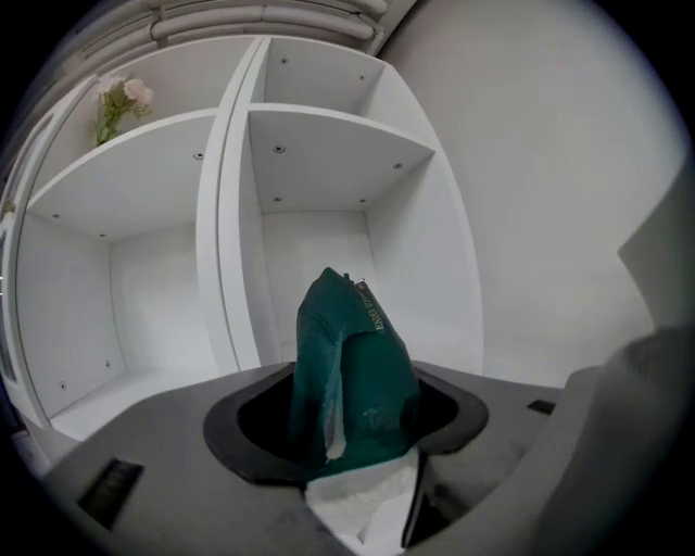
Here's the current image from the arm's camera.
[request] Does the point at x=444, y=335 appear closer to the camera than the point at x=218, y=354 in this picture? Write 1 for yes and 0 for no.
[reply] 0
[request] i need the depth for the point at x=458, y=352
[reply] 22.4 centimeters
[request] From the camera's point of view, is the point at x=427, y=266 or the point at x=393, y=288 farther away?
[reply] The point at x=393, y=288
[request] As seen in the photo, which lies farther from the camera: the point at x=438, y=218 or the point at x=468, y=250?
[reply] The point at x=438, y=218
